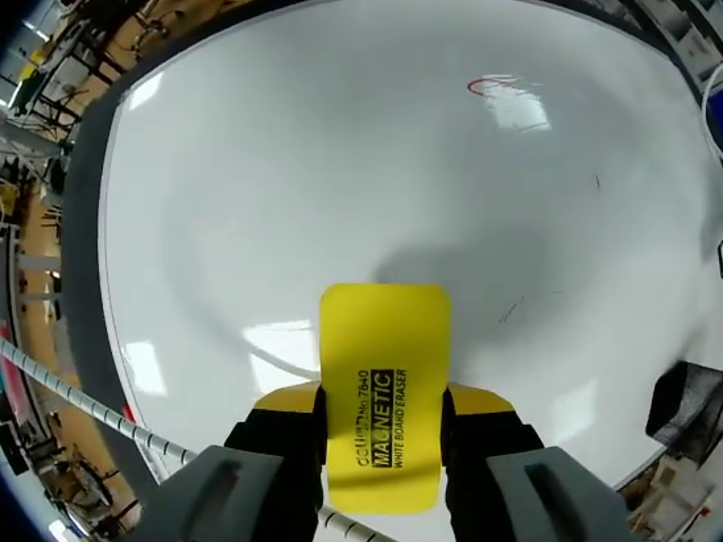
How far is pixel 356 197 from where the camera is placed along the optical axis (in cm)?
16.4

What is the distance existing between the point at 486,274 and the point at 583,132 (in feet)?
0.51

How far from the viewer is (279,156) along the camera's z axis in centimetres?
17.0

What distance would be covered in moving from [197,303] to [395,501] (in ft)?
0.56

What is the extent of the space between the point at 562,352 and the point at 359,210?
169 millimetres

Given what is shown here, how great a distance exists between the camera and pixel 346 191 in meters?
0.17

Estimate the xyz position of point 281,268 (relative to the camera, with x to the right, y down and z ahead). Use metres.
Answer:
(-0.049, -0.002, 0.167)

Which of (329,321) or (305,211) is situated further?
(305,211)

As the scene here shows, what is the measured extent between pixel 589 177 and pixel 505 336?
0.458 feet

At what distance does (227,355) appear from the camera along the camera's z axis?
170mm

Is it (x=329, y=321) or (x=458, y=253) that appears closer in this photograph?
(x=329, y=321)

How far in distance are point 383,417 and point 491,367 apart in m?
0.10

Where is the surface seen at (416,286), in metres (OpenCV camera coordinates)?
(0.019, 0.005, 0.093)

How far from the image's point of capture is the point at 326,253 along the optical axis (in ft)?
0.54

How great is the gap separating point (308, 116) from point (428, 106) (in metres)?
0.08

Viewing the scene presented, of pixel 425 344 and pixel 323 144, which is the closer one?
pixel 425 344

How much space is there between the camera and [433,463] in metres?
0.09

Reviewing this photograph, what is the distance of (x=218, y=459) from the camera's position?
5.0 centimetres

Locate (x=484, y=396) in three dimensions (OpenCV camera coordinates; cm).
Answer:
(4.2, 4.4, 8.4)

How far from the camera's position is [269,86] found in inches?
6.81

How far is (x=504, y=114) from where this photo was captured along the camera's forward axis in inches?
6.17
